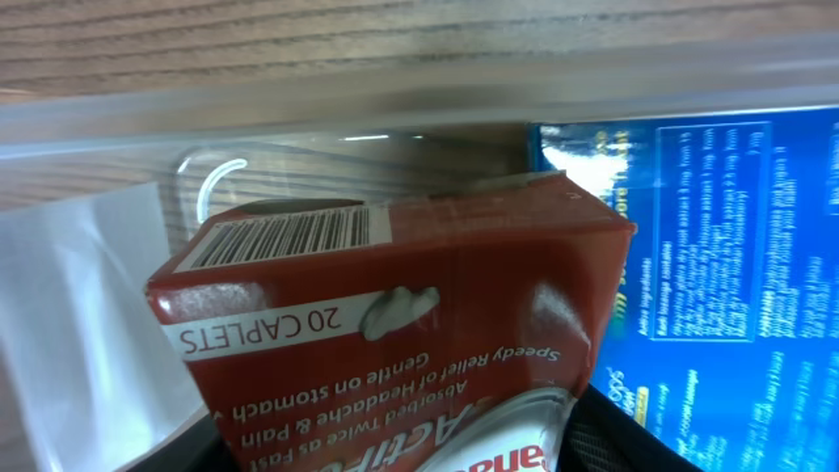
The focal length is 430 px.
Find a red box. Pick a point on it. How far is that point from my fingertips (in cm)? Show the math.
Where the fingertips would meet: pixel (414, 390), depth ≈ 9.5 cm
Red box: pixel (362, 320), depth ≈ 5.9 cm
Ahead = object depth - fingertip depth = 5.9 - 9.5 = -3.6 cm
Right of the fingertips ≈ -0.7 cm
Down from the fingertips ≈ -2.3 cm
Distance = √(ahead² + right² + down²) = √((-3.6)² + (-0.7)² + (-2.3)²) = 4.3 cm
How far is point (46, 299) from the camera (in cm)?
18.4
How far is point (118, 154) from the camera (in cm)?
16.0
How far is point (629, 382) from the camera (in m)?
0.113
